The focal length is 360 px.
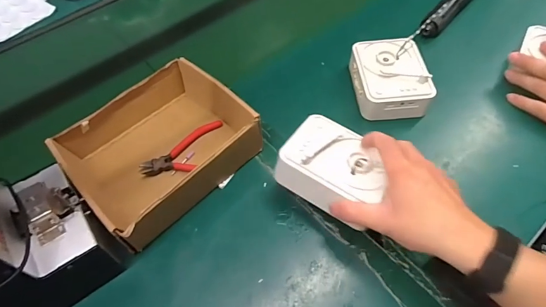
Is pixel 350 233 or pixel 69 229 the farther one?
pixel 350 233

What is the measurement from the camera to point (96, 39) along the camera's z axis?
0.804 metres

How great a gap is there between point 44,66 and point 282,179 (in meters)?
0.613

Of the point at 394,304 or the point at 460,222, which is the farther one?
the point at 394,304

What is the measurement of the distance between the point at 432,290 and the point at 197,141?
346mm

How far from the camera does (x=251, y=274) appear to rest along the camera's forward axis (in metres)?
0.409

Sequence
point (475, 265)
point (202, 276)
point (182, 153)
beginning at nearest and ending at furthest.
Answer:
point (475, 265)
point (202, 276)
point (182, 153)

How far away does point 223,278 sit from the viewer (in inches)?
16.01

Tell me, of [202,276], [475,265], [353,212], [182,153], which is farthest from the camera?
[182,153]

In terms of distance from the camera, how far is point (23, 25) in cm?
70.9

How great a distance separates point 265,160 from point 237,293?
0.579 feet

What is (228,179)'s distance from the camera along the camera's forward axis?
0.478 metres

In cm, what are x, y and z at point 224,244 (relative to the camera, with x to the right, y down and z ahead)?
(-5.8, 10.9, 42.9)

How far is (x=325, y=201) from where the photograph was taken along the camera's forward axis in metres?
0.390

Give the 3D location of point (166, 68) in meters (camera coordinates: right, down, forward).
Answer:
(-0.153, -0.122, 0.514)

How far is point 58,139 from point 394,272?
1.434 feet

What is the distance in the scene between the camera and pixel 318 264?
41.3 centimetres

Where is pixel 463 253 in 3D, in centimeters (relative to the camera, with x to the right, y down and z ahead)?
(16.1, 8.5, 30.3)

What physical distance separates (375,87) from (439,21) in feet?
0.677

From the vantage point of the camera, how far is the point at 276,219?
1.473 ft

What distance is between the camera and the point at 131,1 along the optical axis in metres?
0.890

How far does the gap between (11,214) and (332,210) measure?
33.0cm

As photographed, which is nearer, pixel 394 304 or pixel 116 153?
pixel 394 304
